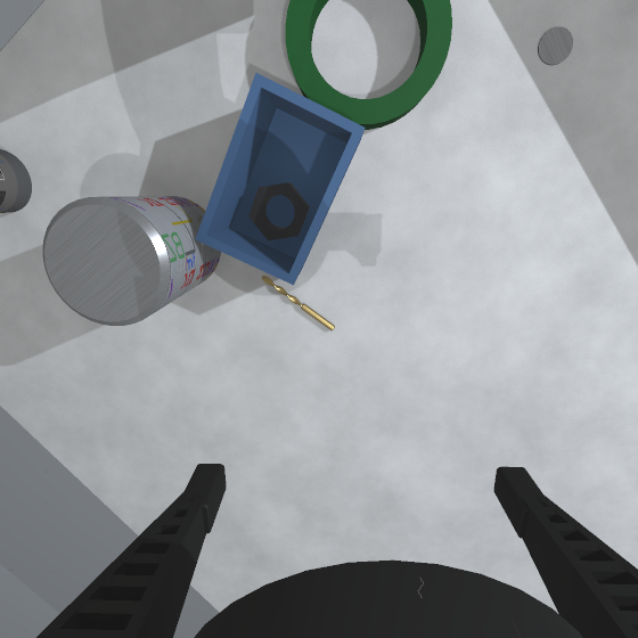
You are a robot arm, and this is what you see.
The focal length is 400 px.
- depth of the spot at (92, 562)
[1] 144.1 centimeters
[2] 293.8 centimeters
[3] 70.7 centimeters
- [1]
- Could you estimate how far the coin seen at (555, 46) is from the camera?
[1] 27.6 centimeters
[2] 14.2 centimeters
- [1]
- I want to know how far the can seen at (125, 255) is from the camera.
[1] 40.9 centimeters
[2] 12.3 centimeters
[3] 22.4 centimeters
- [3]
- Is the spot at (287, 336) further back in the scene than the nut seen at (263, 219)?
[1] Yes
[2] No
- [1]
